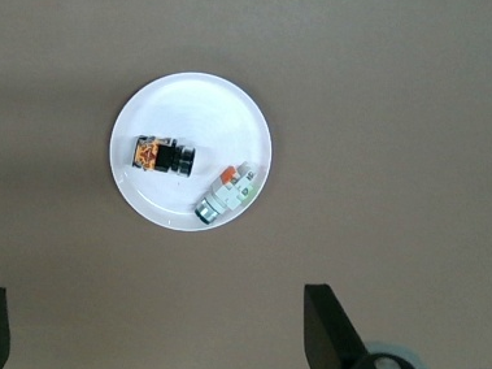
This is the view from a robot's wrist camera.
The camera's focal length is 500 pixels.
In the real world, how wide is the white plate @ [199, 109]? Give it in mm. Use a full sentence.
The span of the white plate @ [199, 109] from edge to edge is 184 mm.

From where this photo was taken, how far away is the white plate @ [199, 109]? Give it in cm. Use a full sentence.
The estimated depth of the white plate @ [199, 109] from the camera is 57.9 cm.

